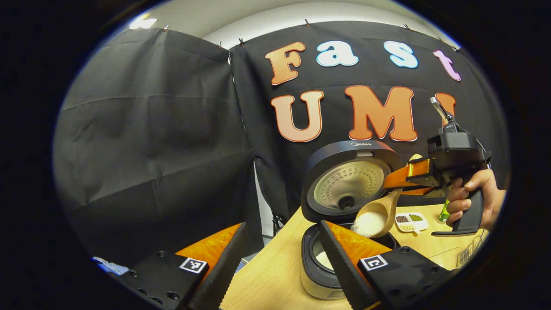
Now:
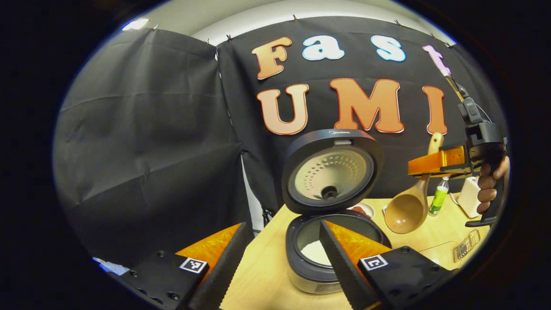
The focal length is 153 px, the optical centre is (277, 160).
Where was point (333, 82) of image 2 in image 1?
[347, 89]
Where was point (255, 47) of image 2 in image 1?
[268, 51]
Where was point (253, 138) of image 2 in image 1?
[266, 145]
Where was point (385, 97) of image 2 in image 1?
[399, 105]
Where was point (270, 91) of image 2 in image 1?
[284, 97]
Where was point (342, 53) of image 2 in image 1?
[356, 59]
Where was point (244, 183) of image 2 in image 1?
[256, 189]
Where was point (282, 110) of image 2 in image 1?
[297, 117]
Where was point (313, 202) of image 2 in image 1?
[330, 211]
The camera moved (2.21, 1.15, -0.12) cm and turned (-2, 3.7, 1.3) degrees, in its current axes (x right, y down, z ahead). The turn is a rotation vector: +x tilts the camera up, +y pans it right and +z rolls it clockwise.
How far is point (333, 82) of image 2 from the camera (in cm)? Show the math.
Match in image 1: (347, 89)
Lens distortion: too large to triangulate
Estimated depth: about 62.2 cm
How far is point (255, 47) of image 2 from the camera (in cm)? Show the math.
Match in image 1: (268, 51)
Lens distortion: too large to triangulate
Estimated depth: about 75.2 cm
